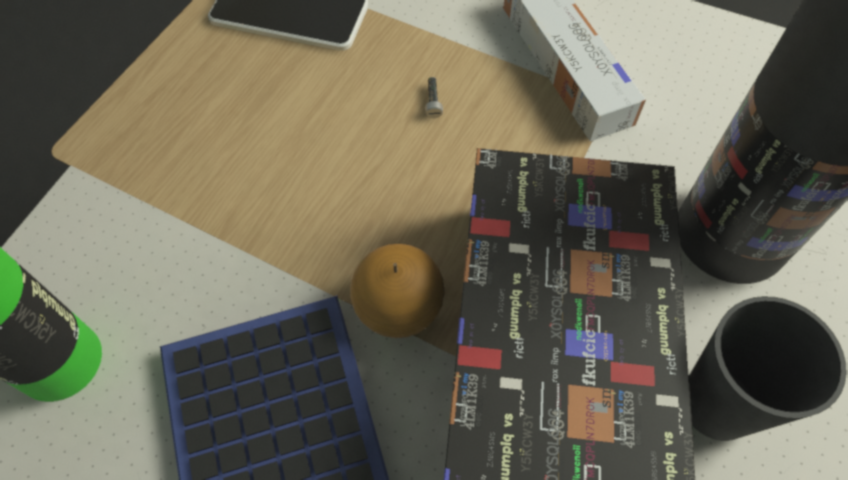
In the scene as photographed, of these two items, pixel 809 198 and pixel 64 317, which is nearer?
pixel 809 198

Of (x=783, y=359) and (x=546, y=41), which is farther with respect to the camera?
(x=546, y=41)

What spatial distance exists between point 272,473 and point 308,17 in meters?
0.414

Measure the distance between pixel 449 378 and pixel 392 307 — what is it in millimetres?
73

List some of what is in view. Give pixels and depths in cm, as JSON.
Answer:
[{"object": "bolt", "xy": [433, 103], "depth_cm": 60.5}]

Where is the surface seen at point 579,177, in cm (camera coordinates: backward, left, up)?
(-48.4, -10.6, 4.3)

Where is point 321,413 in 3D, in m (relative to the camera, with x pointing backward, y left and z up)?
(-0.477, 0.069, -0.117)

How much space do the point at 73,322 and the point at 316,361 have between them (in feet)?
0.536

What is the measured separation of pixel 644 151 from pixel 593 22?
15.2cm

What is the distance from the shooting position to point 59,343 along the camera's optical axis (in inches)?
17.95

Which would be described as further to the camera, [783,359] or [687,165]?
[687,165]

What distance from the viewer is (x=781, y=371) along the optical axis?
0.457 meters

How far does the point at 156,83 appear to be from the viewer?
63.7 cm

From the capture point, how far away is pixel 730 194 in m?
0.471

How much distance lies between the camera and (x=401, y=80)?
63.7 cm

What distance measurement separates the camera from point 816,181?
1.371ft

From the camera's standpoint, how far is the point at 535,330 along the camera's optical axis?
0.431 m

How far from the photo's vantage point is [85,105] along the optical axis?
1.441 meters
